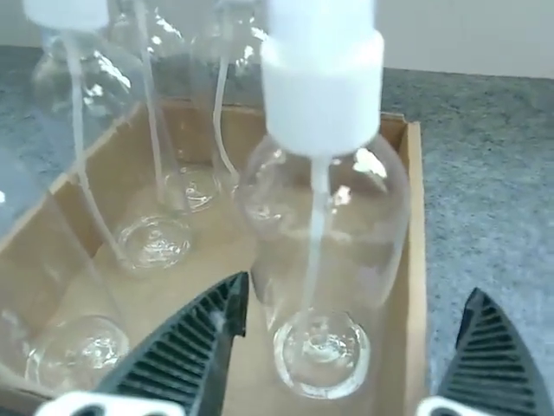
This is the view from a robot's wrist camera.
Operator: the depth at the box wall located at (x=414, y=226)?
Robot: Estimated at 141 millimetres.
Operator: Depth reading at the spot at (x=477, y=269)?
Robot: 178 millimetres from the camera.
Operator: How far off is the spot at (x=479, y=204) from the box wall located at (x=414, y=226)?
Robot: Approximately 89 millimetres.
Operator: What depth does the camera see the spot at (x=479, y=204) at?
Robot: Approximately 208 millimetres.
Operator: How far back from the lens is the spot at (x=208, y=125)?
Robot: The depth is 217 millimetres.
